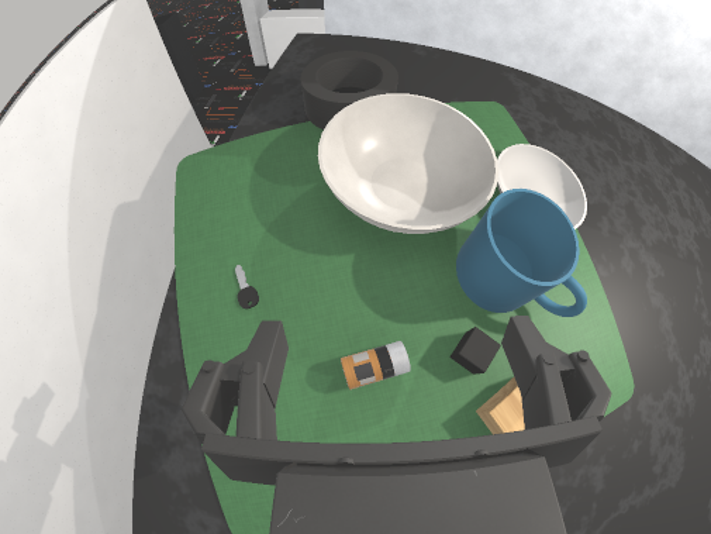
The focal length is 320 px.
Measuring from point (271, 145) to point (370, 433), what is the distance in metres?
0.311

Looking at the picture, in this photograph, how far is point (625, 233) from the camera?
0.313 m

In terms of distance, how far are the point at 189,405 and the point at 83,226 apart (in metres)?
0.545

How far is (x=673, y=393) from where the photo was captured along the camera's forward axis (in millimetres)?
235

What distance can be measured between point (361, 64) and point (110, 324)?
0.628 m

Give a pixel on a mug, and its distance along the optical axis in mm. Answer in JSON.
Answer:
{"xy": [527, 248], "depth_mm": 285}

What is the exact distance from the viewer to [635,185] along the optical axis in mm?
345

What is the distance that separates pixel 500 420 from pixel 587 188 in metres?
0.317

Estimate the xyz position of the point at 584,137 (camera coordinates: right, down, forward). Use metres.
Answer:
(0.335, -0.201, 0.372)

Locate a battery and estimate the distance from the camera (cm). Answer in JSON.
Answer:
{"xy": [375, 365], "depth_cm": 23.4}

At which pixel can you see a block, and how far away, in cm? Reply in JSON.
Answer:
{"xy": [475, 351], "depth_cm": 23.5}

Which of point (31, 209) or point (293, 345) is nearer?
point (293, 345)

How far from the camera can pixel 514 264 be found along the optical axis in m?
0.287

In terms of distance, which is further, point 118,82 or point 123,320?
point 123,320

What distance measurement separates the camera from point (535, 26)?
0.478 meters

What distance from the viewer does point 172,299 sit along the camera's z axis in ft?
0.926

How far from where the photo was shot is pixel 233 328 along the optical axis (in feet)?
0.884

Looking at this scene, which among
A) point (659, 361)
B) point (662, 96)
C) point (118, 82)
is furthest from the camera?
point (662, 96)

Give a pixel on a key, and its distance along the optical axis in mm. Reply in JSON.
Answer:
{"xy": [245, 290], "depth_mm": 279}

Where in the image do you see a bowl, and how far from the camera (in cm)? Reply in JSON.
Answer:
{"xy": [407, 162], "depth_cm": 33.0}

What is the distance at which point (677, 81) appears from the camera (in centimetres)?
40.5

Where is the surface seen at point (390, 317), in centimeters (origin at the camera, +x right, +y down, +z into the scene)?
(3.0, 4.3, 27.3)
